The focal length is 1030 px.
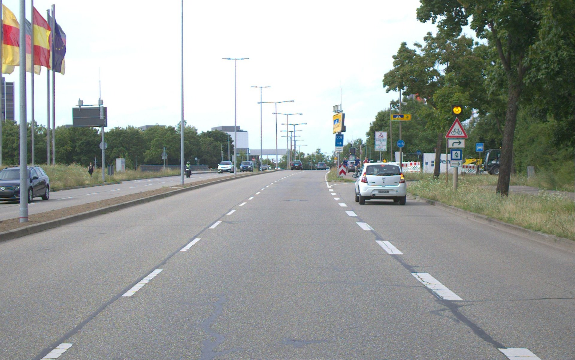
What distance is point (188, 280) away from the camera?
13394 millimetres

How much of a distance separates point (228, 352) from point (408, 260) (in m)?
8.52

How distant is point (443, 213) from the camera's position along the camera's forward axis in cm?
3070

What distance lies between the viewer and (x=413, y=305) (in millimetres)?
11192

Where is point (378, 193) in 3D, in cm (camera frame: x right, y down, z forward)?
(326, 58, 3614)

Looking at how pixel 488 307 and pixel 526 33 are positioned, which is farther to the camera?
pixel 526 33

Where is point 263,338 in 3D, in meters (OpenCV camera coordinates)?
(-0.20, 1.42, 9.09)

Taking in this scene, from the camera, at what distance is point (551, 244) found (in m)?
19.9

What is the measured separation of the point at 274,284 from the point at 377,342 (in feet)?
13.7

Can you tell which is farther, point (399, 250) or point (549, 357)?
point (399, 250)

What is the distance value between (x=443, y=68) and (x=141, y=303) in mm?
46532

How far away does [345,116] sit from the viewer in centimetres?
7611

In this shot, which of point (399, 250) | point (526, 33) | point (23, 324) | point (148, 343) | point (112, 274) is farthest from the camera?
point (526, 33)

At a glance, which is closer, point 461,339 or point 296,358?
point 296,358

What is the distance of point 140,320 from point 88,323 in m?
0.51

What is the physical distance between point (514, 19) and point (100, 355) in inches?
952

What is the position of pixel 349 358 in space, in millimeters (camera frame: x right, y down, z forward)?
(519, 1458, 8292)

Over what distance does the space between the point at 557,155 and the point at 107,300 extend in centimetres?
5207

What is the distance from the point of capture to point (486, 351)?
8.51 m

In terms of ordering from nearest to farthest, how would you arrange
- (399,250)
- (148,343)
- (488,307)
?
(148,343)
(488,307)
(399,250)

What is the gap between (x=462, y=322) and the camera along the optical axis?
396 inches

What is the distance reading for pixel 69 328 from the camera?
9463mm

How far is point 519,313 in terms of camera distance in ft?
35.3
